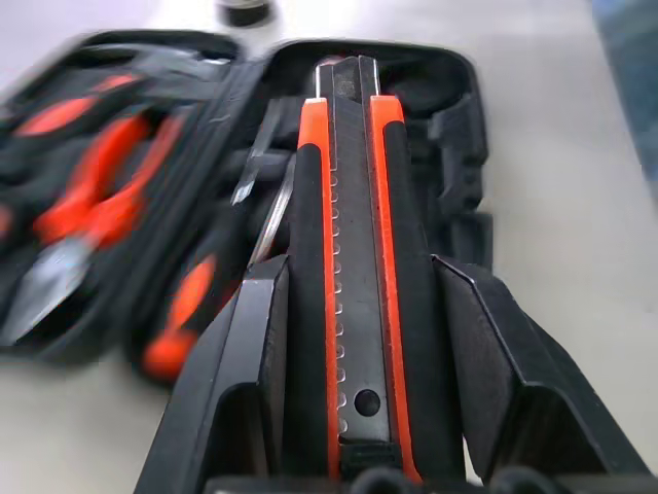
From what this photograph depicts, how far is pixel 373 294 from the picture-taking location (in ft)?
0.282

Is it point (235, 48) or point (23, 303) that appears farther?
point (235, 48)

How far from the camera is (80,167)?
22.3 cm

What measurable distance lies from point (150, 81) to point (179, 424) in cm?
28.1

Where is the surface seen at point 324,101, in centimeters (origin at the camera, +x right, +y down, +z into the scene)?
(-0.1, -4.3, 11.8)

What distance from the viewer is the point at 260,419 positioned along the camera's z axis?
0.060 meters

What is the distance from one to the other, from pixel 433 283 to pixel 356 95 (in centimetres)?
6.7

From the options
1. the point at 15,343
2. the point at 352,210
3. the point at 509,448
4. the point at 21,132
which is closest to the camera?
the point at 509,448

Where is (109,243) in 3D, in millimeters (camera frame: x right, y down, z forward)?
(-103, -3, 190)

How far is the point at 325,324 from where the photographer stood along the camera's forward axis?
3.24 inches

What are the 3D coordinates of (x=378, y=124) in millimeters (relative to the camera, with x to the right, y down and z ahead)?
(14, -35, 115)

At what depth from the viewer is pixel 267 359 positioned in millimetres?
62

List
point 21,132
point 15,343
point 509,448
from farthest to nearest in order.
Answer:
point 21,132 > point 15,343 > point 509,448

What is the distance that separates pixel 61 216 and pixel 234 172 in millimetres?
89

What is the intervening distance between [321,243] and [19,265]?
0.570 feet

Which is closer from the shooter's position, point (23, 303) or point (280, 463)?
point (280, 463)

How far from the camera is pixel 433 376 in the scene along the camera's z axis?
76 mm

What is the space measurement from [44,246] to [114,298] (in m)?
0.053

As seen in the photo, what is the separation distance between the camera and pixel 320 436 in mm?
71

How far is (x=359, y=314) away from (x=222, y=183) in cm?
15.6

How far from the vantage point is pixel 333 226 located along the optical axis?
0.096 m

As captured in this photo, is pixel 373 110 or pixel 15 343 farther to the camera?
pixel 15 343

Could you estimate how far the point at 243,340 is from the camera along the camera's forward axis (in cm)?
6.4
